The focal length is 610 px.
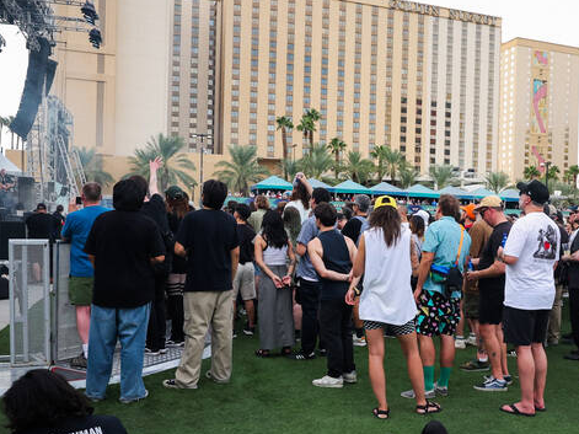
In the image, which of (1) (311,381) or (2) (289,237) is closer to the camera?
(1) (311,381)

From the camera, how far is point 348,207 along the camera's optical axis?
10334 mm

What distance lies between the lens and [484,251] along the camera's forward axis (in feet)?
19.8

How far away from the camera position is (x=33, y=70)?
29.9m

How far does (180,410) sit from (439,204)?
330 cm

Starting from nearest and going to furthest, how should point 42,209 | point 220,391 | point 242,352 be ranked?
point 220,391 < point 242,352 < point 42,209

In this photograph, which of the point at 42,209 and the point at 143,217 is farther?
the point at 42,209

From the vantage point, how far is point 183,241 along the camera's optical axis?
20.4ft

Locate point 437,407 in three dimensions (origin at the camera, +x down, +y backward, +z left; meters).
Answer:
(1.74, -5.31, -1.34)

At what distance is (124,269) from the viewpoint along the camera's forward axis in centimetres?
560

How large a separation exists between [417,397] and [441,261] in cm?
144

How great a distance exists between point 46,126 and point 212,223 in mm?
29119

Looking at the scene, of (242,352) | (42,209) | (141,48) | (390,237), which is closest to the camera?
(390,237)

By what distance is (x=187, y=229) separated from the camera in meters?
6.20

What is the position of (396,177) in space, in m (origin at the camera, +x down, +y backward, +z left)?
(-4.39, -68.76, -12.21)

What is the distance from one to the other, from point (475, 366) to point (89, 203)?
479 centimetres

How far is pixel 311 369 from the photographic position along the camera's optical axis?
709 centimetres

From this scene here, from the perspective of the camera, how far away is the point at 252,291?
9220mm

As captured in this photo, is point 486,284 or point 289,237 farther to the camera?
point 289,237

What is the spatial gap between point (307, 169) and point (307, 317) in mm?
47023

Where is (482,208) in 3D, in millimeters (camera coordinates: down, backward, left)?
(-98, -6333, -2064)

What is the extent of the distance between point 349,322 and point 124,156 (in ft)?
194

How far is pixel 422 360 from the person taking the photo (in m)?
5.68
